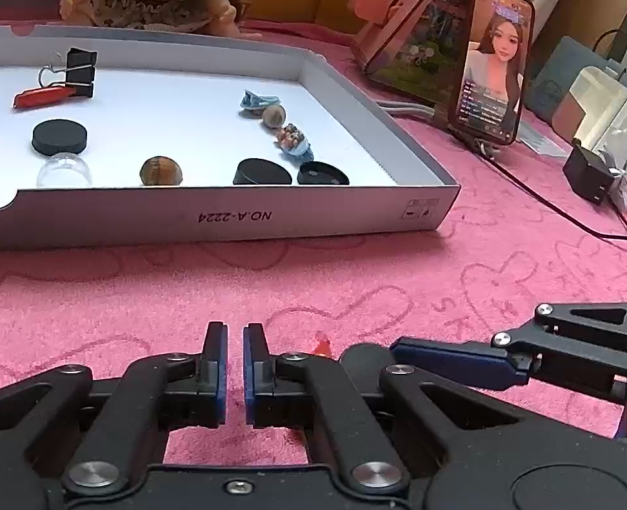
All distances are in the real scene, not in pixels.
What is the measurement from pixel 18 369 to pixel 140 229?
0.283 ft

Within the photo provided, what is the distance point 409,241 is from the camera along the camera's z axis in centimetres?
30.2

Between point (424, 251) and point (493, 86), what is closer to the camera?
point (424, 251)

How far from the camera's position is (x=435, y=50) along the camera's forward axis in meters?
0.502

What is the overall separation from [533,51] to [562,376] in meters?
0.781

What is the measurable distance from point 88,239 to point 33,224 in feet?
0.090

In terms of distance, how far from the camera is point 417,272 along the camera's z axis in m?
0.278

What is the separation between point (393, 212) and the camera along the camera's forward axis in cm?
28.3

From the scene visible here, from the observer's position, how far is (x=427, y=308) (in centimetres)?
25.7

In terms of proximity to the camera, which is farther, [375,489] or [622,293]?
[622,293]

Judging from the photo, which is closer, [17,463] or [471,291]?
[17,463]

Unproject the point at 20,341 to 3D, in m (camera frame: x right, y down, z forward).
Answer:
(-0.110, 0.035, 0.157)

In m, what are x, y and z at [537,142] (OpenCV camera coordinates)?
(0.308, -0.144, 0.591)

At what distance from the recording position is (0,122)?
0.808 feet

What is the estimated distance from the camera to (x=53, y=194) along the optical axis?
0.174 meters

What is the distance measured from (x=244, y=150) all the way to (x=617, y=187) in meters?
0.460

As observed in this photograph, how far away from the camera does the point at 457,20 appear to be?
48.4 cm
